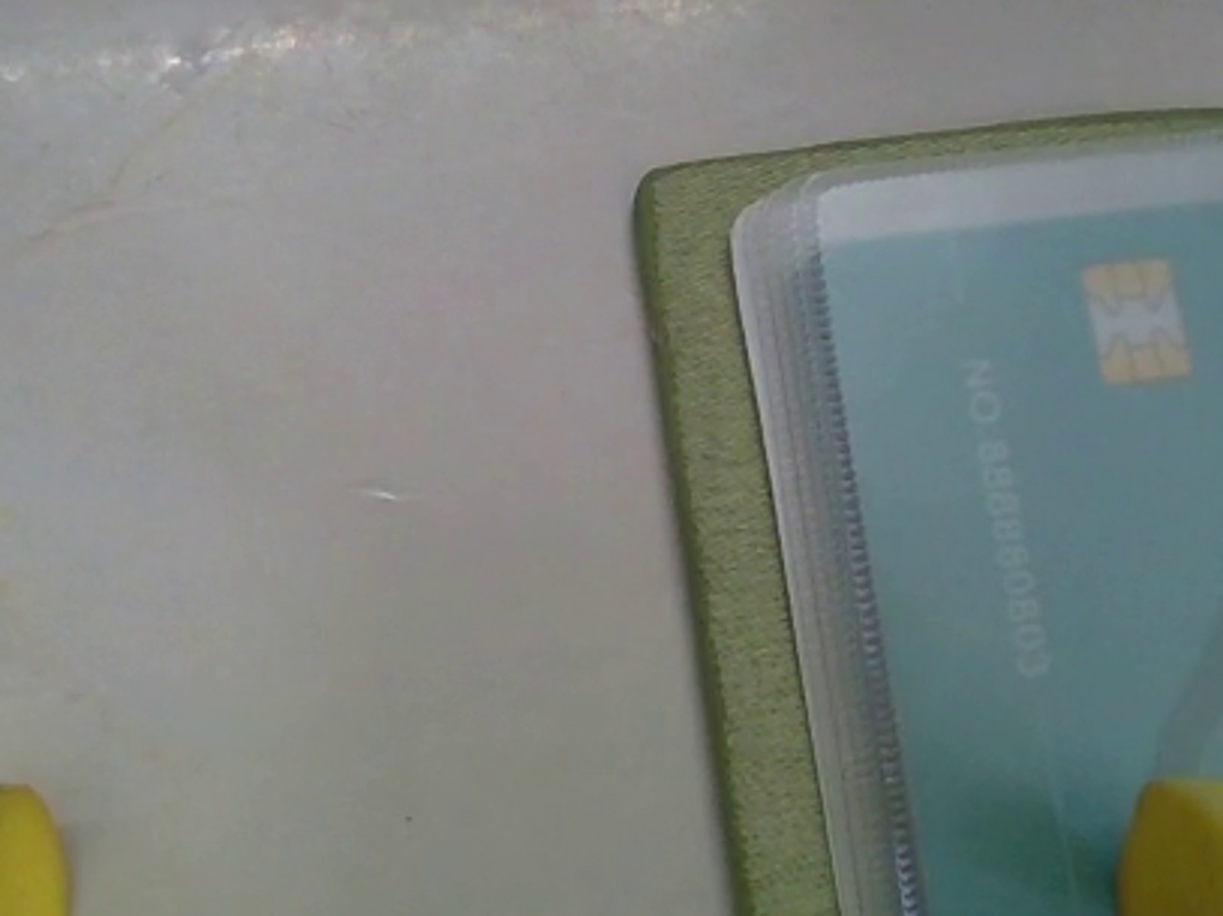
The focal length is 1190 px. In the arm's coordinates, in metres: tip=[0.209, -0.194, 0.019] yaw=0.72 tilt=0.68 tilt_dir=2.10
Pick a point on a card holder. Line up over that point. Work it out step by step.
Card holder: at (716, 590)
Where the gripper would land: (576, 834)
Error right in the image ≈ 0.012 m
Error up in the image ≈ 0.021 m
Image right, in the arm's axes = (cos(yaw), sin(yaw)) = (cos(0.72), sin(0.72)) = (0.752, 0.659)
Image up, in the arm's axes = (-sin(yaw), cos(yaw)) = (-0.659, 0.752)
Move = error right * image right + error up * image up = 0.012 * (0.752, 0.659) + 0.021 * (-0.659, 0.752) = (-0.005, 0.024) m
New position = tip + move = (0.209, -0.194) + (-0.005, 0.024) = (0.204, -0.170) m
Length of the move = sqrt((-0.005)^2 + 0.024^2) = 0.025 m
Lined up before moving (within 0.02 m)? 0.025 >= 0.02, so no
